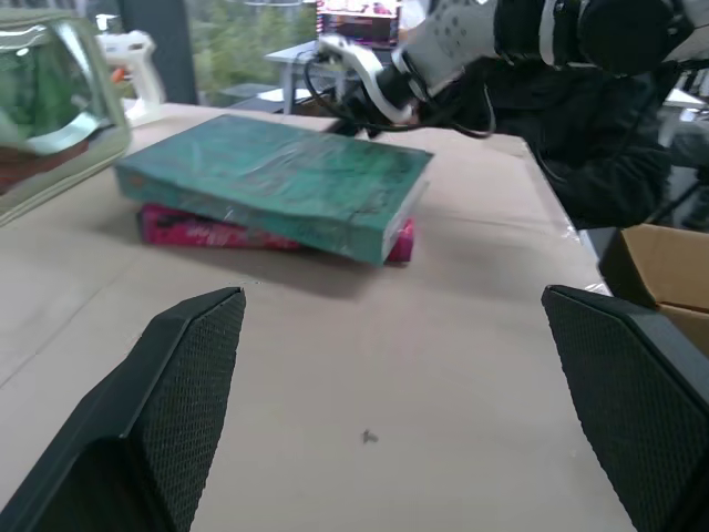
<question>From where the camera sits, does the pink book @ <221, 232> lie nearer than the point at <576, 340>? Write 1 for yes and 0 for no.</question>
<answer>0</answer>
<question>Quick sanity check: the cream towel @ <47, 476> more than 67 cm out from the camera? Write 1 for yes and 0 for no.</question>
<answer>I can't see the cream towel here.</answer>
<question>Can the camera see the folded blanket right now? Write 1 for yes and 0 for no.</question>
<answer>0</answer>
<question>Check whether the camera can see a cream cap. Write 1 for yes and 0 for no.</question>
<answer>0</answer>
